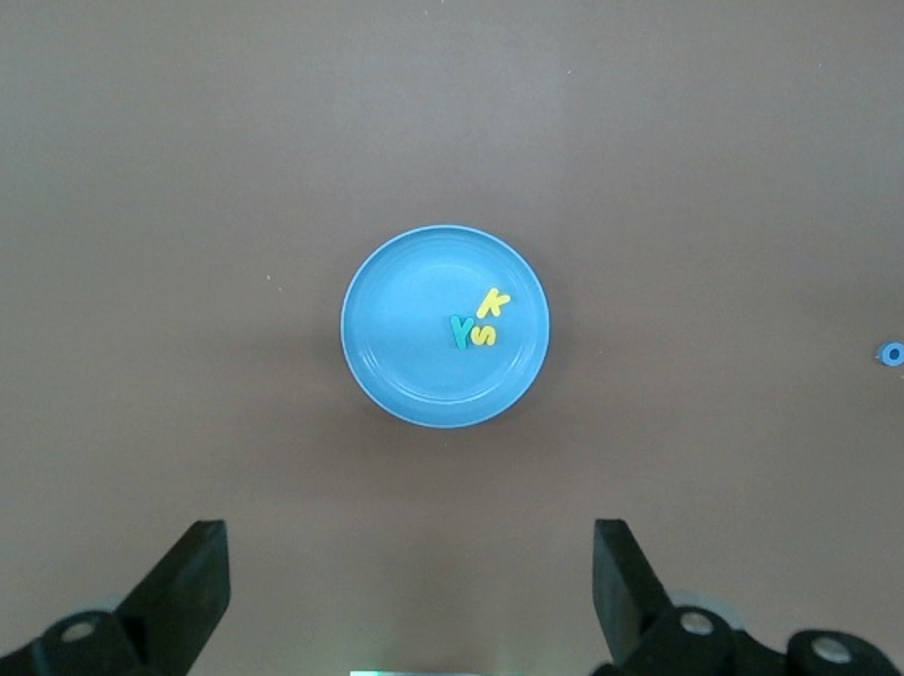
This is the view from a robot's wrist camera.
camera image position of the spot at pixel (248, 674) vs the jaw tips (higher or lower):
lower
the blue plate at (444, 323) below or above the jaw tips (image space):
above
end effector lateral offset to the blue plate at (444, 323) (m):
0.002 to the right
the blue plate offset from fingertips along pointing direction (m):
0.450
